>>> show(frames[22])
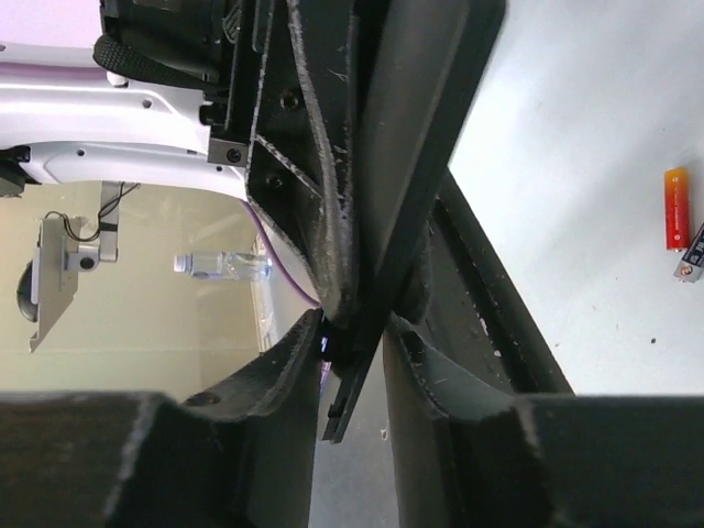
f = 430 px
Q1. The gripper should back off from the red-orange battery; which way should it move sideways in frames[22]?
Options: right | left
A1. left

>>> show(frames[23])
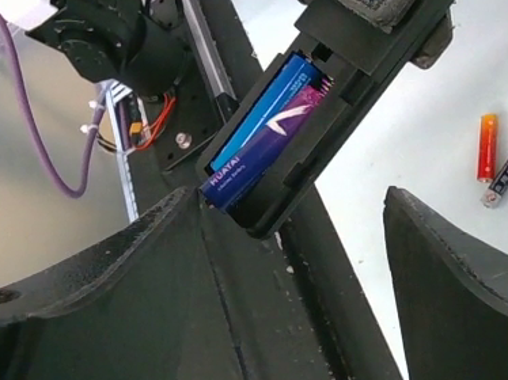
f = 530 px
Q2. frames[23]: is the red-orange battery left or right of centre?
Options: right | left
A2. right

